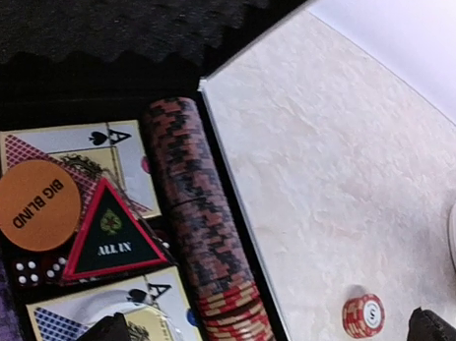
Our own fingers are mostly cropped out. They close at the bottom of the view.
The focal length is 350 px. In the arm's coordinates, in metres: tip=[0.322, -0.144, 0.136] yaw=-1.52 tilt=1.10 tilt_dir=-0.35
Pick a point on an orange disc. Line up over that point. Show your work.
Orange disc: at (37, 203)
Going straight down, the gripper lands at: (153, 335)
Gap right in the picture ≈ -0.073 m
Gap up in the picture ≈ 0.057 m
Picture right, in the arm's axes = (cos(yaw), sin(yaw)) = (cos(-1.52), sin(-1.52)) = (0.051, -0.999)
Picture up, in the arm's axes = (-sin(yaw), cos(yaw)) = (0.999, 0.051)
Move = gap right · picture right + gap up · picture up = -0.073 · (0.051, -0.999) + 0.057 · (0.999, 0.051) = (0.053, 0.076) m
Goal = tip + move = (0.322, -0.144) + (0.053, 0.076) = (0.375, -0.068) m
Distance to move = √(0.053² + 0.076²) = 0.093 m
Lined up before the move (within 0.02 m)? 0.093 ≥ 0.02, so no
